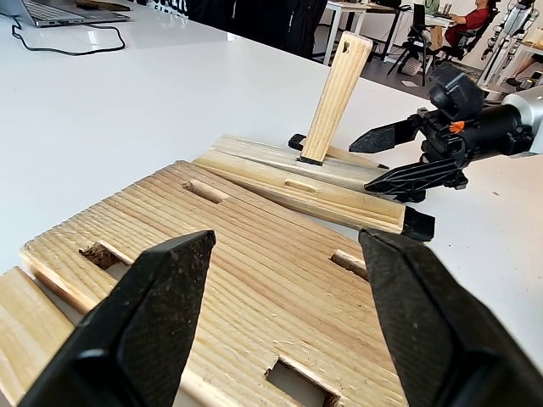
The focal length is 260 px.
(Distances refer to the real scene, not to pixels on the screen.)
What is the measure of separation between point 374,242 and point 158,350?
0.227ft

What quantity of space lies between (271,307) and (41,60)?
1.870ft

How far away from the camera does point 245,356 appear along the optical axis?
0.436 ft

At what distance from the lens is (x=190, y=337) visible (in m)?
0.078

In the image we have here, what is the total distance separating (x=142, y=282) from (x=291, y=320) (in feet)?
0.348

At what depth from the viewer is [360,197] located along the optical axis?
0.252 meters

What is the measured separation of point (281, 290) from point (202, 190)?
11.6cm

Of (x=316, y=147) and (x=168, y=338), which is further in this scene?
(x=316, y=147)

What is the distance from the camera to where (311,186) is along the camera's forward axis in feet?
0.830

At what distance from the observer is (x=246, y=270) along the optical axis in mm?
170

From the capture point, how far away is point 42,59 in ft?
1.391

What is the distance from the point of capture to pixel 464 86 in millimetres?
212

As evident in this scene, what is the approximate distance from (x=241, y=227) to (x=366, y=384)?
0.126 metres

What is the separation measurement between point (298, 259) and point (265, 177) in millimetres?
104

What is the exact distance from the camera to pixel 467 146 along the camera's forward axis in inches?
9.31

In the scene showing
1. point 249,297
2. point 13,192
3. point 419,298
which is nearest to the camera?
point 419,298

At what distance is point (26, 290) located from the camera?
149mm

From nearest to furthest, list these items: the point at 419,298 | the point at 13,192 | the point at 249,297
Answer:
1. the point at 419,298
2. the point at 249,297
3. the point at 13,192

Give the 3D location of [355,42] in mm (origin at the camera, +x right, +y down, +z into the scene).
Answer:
(65, -150, 218)

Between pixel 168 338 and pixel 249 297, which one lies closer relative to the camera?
pixel 168 338

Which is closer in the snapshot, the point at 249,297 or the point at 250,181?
the point at 249,297

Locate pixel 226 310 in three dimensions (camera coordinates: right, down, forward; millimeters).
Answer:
(-29, 53, 148)

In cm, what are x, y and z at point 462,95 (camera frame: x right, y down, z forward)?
(15.5, -10.4, 21.6)
